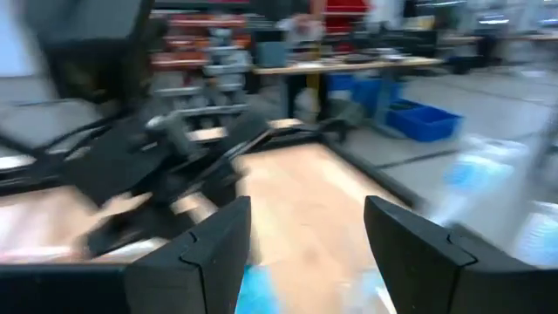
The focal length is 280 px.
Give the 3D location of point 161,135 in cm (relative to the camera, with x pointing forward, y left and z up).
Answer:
(18.5, 7.8, 1.5)

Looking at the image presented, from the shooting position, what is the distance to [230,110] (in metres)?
2.207

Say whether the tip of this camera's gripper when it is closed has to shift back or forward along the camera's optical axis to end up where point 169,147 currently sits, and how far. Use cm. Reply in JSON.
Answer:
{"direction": "forward", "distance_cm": 8.0}

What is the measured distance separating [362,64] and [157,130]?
248.4 cm

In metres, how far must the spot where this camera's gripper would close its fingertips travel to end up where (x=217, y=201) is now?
0.130

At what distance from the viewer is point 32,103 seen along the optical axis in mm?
3601

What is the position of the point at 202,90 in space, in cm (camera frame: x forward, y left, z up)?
(209.3, 57.7, 50.4)

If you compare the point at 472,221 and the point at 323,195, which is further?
the point at 472,221

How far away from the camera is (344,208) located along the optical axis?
441mm

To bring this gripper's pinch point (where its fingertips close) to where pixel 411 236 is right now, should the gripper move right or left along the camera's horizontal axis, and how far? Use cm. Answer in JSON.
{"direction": "right", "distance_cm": 2.4}

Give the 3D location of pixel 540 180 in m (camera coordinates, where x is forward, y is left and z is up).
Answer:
(2.126, -1.983, -0.174)

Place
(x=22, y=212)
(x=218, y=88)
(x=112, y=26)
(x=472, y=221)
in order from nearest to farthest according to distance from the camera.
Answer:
(x=112, y=26) < (x=22, y=212) < (x=472, y=221) < (x=218, y=88)

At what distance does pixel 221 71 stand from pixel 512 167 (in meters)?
2.474

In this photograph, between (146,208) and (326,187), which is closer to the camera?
(146,208)

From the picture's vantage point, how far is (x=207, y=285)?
6.2cm

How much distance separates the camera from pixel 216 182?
0.215m

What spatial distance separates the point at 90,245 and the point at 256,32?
2.053m

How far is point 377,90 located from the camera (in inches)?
119.08

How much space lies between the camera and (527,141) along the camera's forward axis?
278.5cm

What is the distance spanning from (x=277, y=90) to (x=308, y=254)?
7.364 feet

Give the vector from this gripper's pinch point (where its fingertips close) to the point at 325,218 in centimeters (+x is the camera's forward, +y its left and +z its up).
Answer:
(31.0, -5.7, -7.1)

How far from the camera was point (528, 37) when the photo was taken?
15.333 feet

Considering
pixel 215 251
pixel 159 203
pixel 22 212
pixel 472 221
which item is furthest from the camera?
pixel 472 221

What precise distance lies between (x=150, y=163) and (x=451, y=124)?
127.95 inches

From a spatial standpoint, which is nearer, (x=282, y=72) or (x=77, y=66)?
(x=77, y=66)

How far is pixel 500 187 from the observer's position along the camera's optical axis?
6.683 feet

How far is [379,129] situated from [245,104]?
1.565 m
